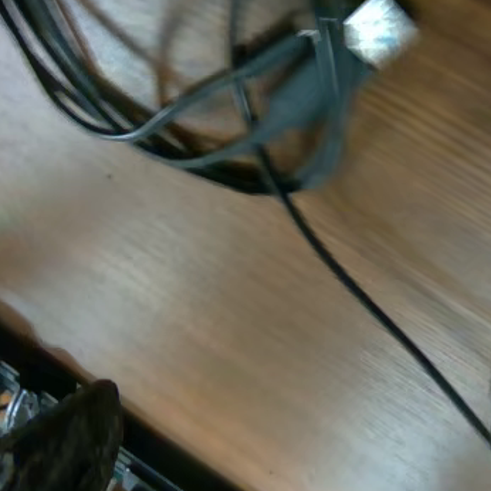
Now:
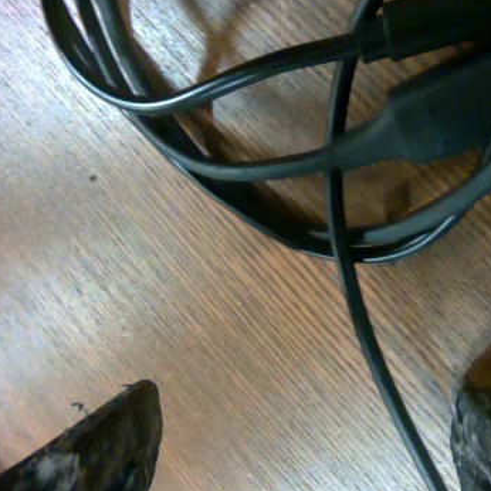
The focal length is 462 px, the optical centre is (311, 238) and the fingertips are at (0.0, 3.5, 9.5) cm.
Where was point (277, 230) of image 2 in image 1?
[239, 187]
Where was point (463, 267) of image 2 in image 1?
[359, 178]
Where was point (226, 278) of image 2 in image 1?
[218, 219]
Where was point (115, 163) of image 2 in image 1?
[122, 162]
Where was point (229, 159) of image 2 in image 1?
[200, 149]
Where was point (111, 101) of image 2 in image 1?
[112, 138]
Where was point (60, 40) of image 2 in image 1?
[56, 100]
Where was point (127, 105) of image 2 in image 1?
[123, 137]
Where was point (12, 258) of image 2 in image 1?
[73, 249]
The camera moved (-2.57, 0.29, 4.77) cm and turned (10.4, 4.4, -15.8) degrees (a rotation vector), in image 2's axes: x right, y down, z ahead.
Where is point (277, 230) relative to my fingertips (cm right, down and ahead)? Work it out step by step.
In image 1: (239, 187)
Lens distortion: small
Corrected for the turn = (239, 187) rotated by (-10.4, -4.4, 15.8) degrees = (208, 247)
Parallax in x = 208 − 277 = -69 px
Pixels from centre = 208 − 311 = -103 px
Depth = (focal length × move right − pixels from centre × move ahead) ÷ parallax = (462 × (-2.57) − (-103) × 4.77) ÷ (-69) = (-1187.34 − (-491.31)) ÷ (-69) = -696.03 ÷ (-69) = 10.1 cm
Right of the camera = (x − centre x) × depth ÷ focal length = (277 − 311) × 10.1 ÷ 462 = -0.7 cm
Down from the camera = (y − centre y) × depth ÷ focal length = (230 − 238) × 10.1 ÷ 462 = -0.2 cm
From the fingertips = (right, down, depth) − fingertips = (-0.7, -0.2, 10.1) − (0.0, 3.5, 9.5) = (-0.7, -3.7, 0.6) cm
Between the fingers? no
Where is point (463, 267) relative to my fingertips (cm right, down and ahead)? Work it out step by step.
In image 1: (359, 178)
Lens distortion: small
Corrected for the turn = (359, 178) rotated by (-10.4, -4.4, 15.8) degrees = (326, 272)
Parallax in x = 326 − 463 = -137 px
Pixels from centre = 326 − 311 = 15 px
Depth = (focal length × move right − pixels from centre × move ahead) ÷ parallax = (462 × (-2.57) − 15 × 4.77) ÷ (-137) = (-1187.34 − 71.55) ÷ (-137) = -1258.89 ÷ (-137) = 9.2 cm
Right of the camera = (x − centre x) × depth ÷ focal length = (463 − 311) × 9.2 ÷ 462 = 3.0 cm
Down from the camera = (y − centre y) × depth ÷ focal length = (267 − 238) × 9.2 ÷ 462 = 0.6 cm
From the fingertips = (right, down, depth) − fingertips = (3.0, 0.6, 9.2) − (0.0, 3.5, 9.5) = (3.0, -2.9, -0.3) cm
Between the fingers? no
